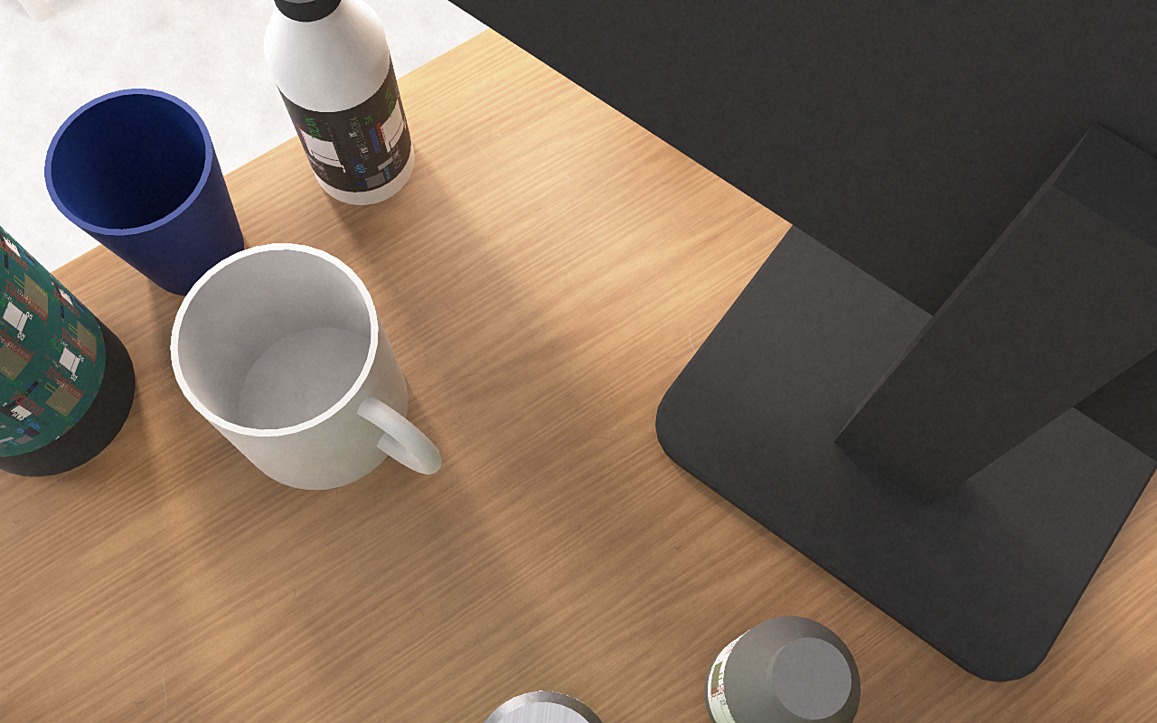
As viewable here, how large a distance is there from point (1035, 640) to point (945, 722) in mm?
58

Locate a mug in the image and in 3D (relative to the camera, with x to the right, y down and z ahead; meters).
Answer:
(294, 366), at (-0.146, 0.003, 0.585)

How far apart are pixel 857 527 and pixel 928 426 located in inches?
3.50

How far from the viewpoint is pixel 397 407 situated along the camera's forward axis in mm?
552

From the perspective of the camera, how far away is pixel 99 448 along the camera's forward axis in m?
0.569

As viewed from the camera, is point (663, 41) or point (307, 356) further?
point (307, 356)

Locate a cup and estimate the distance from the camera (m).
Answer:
[142,183], 0.582 m

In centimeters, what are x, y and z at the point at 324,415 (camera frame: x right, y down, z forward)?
(-10.6, 2.3, 47.6)

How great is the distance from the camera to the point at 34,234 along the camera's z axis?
1.452 meters

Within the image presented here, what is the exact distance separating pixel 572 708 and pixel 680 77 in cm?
24.1

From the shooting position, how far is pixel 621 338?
0.596 meters

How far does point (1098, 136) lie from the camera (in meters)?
0.319

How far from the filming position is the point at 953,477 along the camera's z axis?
0.511 m

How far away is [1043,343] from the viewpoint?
37.9cm

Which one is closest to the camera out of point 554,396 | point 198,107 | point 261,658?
point 261,658

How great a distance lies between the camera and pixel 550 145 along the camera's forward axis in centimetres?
63.4

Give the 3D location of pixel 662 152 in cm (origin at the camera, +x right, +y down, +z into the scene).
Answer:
(4.7, -11.7, 63.3)

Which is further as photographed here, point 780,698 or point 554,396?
point 554,396

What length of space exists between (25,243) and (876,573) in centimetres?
126.3
